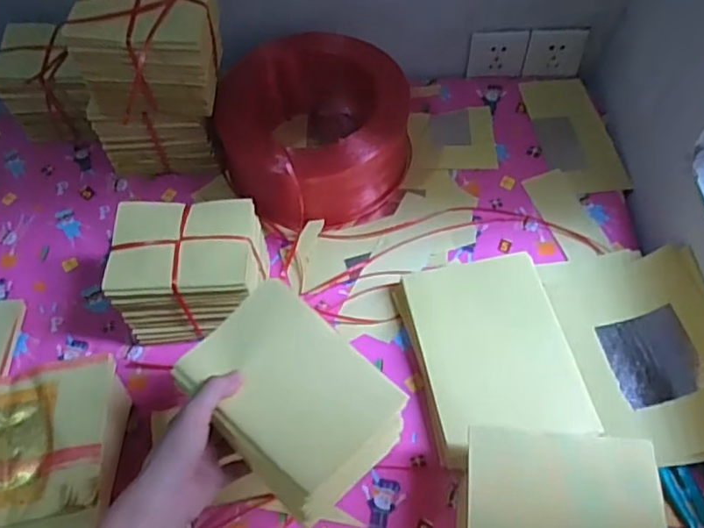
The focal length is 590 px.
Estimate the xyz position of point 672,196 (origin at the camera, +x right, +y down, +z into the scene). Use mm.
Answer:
(388, -82, 732)

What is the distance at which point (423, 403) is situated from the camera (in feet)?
2.238

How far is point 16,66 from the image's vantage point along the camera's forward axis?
0.803m

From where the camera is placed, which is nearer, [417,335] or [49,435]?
[49,435]

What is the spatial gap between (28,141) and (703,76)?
91.4 centimetres

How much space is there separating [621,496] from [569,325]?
24.4 centimetres

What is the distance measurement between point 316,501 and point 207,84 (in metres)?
0.509

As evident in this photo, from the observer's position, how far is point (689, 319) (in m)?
0.664

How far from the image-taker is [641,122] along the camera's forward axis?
2.729ft

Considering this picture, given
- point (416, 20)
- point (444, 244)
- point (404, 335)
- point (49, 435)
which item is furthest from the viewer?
point (416, 20)

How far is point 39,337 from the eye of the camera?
2.395ft

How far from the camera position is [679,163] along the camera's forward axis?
2.360 ft

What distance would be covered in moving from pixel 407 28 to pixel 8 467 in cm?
78.0

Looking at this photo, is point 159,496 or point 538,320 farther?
point 538,320

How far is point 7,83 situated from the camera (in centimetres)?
80.1

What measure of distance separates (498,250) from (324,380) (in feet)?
1.259

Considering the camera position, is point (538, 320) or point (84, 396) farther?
point (538, 320)

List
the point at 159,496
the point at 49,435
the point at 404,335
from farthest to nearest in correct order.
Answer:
the point at 404,335
the point at 49,435
the point at 159,496

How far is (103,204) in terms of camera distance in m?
0.836

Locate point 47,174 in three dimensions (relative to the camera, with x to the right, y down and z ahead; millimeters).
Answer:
(-453, -134, 849)

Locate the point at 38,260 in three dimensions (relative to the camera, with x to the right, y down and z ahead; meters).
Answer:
(-0.433, -0.004, 0.786)

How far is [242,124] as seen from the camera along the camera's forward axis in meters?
0.779

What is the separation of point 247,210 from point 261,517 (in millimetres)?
340
